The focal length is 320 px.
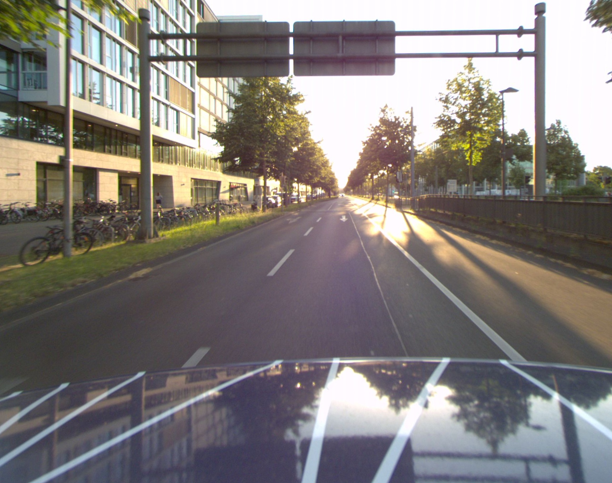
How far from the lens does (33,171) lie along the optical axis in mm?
21193

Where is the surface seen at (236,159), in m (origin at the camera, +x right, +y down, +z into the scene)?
(-5.11, -6.28, 24.57)

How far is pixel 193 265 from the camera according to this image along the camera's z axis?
347 inches

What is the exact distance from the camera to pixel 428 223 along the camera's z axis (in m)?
16.2

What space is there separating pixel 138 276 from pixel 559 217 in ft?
32.4

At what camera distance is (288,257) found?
29.7 feet

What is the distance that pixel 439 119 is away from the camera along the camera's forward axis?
13.4 m

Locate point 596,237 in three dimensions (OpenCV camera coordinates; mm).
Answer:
(6057, -63, 6238)

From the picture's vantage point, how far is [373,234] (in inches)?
497

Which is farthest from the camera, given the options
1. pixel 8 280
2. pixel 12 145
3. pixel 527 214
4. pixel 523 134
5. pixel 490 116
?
pixel 523 134

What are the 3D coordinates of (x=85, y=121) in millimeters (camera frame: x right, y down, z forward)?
(-16263, -9028, 24964)

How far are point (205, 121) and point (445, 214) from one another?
38337mm

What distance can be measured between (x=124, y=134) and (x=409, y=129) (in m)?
27.0

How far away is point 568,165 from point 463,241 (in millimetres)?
39802

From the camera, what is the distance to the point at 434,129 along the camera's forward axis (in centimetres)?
1421

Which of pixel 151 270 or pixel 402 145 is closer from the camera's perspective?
pixel 151 270

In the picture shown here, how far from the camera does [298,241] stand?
11.7 metres

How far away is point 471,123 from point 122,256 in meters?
13.1

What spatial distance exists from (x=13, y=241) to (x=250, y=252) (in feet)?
32.9

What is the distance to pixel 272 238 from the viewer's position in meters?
13.0

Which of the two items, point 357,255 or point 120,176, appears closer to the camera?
point 357,255

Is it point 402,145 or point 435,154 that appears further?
point 435,154

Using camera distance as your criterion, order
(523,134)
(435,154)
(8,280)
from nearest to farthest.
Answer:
(8,280) → (523,134) → (435,154)
